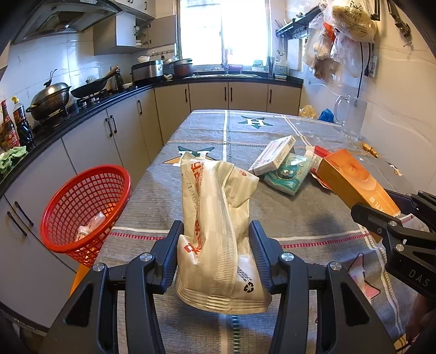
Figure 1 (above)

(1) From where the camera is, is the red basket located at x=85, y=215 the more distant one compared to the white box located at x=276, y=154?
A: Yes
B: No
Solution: A
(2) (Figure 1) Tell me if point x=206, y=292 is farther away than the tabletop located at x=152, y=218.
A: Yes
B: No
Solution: B
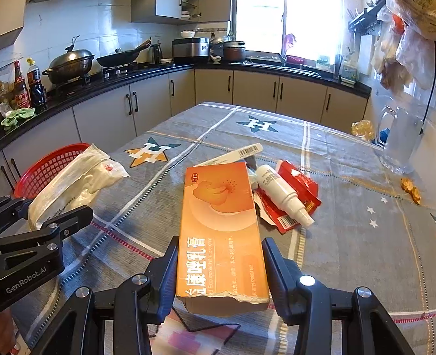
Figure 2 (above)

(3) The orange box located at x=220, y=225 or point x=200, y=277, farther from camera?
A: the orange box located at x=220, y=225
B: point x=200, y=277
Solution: A
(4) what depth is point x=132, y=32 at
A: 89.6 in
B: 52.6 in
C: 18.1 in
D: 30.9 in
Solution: B
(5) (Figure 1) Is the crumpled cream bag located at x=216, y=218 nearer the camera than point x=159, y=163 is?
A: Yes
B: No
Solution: A
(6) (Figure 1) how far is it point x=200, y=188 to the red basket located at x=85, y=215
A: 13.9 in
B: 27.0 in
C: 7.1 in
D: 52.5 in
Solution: A
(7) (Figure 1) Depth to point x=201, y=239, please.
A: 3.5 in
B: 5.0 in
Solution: A
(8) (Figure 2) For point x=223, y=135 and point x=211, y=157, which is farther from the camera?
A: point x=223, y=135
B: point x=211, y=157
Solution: A
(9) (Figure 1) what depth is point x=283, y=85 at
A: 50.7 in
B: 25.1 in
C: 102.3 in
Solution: A
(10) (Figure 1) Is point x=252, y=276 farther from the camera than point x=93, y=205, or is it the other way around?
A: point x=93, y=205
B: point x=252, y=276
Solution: A
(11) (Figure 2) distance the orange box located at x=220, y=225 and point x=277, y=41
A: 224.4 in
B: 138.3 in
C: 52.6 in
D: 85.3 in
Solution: D
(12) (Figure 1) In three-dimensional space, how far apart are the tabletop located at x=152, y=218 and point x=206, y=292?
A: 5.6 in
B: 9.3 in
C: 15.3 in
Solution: A
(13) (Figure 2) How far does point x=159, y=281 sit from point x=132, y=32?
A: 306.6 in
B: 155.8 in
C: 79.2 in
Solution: C
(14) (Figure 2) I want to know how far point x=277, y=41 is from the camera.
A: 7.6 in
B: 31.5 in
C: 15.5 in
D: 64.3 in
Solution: D
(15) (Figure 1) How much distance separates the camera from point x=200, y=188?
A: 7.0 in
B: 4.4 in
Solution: B
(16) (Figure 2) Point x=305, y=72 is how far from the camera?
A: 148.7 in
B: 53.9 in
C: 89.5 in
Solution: B
